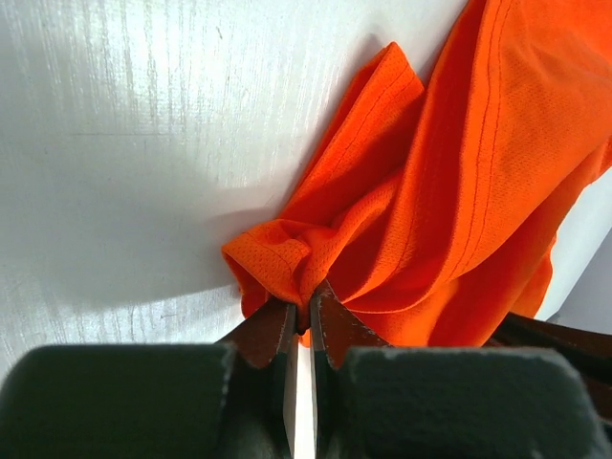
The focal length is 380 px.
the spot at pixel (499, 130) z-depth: 148mm
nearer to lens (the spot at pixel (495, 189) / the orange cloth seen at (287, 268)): the orange cloth seen at (287, 268)
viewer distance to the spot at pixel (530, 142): 152mm
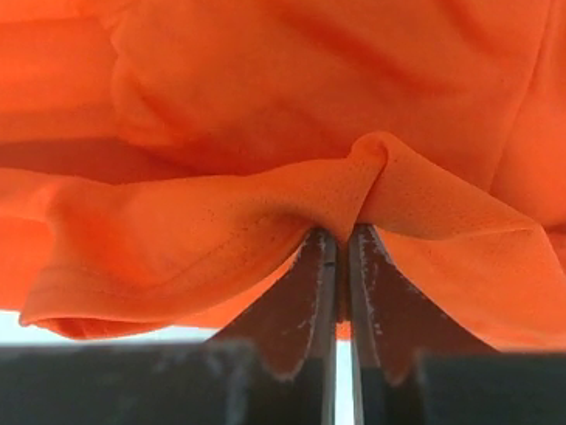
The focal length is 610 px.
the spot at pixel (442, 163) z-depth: 227mm
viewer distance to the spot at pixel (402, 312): 89mm
